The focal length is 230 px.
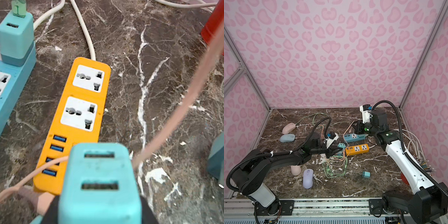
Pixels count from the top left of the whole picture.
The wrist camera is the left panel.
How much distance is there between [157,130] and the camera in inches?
11.63

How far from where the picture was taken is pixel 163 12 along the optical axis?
460 mm

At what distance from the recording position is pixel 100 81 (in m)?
0.27

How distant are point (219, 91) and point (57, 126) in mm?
262

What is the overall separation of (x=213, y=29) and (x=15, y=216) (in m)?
0.40

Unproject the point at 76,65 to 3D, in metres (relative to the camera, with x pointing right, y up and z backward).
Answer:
(-0.045, 0.055, -0.279)

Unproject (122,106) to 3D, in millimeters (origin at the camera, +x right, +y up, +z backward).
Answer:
(12, 8, -301)

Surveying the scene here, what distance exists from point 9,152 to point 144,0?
391 millimetres

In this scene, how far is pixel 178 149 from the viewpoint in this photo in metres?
0.29

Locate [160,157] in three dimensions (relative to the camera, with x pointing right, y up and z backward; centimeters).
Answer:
(5.5, -4.7, -27.6)

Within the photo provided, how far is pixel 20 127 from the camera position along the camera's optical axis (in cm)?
25.3

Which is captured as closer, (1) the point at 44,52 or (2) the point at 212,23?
(1) the point at 44,52

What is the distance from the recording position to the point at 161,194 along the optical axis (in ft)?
0.83

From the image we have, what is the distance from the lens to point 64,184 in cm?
8.0

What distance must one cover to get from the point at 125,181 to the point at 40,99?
0.723 feet

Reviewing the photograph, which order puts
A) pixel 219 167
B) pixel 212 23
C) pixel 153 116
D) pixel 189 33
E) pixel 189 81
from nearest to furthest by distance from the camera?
pixel 219 167, pixel 153 116, pixel 189 81, pixel 212 23, pixel 189 33

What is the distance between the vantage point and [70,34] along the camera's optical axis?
0.36m

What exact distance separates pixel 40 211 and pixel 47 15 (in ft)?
0.88

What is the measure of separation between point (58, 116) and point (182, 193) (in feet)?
0.50

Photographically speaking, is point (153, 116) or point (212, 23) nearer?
point (153, 116)

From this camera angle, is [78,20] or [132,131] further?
[78,20]

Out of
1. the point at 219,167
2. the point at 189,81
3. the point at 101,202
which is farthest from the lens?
the point at 189,81

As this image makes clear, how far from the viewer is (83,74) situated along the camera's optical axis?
0.27 metres
